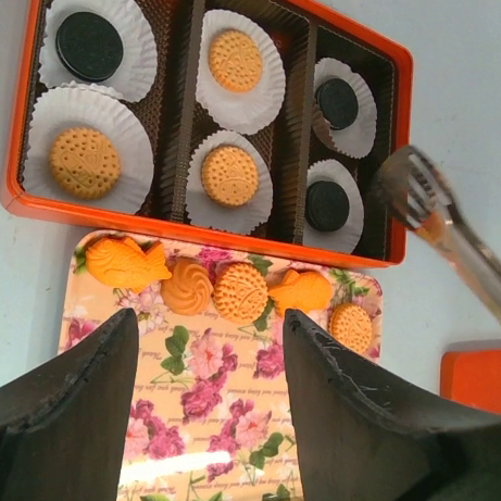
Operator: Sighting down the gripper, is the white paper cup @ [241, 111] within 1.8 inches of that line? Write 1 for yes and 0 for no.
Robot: 0
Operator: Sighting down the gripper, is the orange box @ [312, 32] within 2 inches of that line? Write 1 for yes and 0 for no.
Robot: 0
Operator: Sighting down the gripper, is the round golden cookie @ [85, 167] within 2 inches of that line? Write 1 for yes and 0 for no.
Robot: 0
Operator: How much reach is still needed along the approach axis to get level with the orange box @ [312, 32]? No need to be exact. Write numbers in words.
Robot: Twelve inches.
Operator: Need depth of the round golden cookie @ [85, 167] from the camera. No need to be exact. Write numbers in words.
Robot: Twelve inches.
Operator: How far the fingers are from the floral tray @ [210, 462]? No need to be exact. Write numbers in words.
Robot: Ten inches.
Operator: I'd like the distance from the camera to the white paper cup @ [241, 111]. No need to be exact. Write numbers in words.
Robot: Fifteen inches.
